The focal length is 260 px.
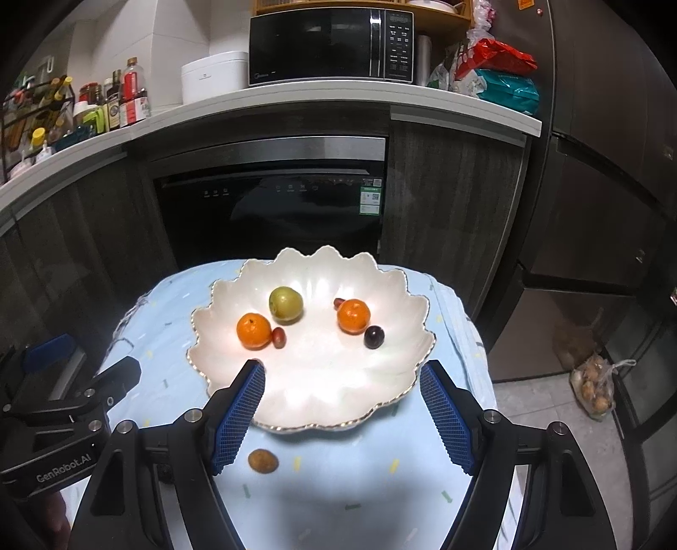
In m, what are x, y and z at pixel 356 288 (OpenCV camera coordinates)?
(0.020, -0.003, 0.386)

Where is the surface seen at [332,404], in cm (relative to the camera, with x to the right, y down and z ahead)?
(-1.1, 12.0, 25.8)

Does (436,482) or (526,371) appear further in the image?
(526,371)

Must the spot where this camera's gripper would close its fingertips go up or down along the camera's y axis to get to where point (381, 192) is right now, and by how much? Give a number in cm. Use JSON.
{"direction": "up", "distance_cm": 24.5}

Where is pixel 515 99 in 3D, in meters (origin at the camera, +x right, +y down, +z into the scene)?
(0.359, -0.399, 0.345)

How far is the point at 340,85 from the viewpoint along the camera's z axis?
1.191 ft

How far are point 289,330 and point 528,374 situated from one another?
887 millimetres

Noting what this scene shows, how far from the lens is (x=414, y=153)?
466 millimetres

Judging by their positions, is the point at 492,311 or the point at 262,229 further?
the point at 492,311

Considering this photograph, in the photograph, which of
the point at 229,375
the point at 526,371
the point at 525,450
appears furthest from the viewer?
the point at 526,371

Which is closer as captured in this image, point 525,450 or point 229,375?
point 525,450

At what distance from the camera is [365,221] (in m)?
0.57

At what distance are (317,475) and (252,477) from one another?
0.211 ft

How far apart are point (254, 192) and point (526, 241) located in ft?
2.10

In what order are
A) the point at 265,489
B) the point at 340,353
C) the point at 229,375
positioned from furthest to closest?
1. the point at 340,353
2. the point at 229,375
3. the point at 265,489

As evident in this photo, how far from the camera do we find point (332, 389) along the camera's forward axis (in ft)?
0.91

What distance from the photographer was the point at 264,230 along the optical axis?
601 mm

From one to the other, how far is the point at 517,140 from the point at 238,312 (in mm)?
637

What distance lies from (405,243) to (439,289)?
223mm

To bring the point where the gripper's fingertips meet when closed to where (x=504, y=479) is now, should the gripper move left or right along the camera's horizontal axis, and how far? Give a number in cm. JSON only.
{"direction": "right", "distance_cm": 4.1}

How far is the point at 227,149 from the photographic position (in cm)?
47.0

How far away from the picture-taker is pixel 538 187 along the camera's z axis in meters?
0.42

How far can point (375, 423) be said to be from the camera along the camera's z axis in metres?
0.25

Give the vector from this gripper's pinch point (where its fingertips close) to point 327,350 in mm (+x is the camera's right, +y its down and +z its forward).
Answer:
(-20, 38, 194)

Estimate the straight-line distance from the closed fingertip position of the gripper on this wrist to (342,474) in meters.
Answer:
0.16

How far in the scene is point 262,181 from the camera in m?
0.52

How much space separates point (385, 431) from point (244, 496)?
16.0 centimetres
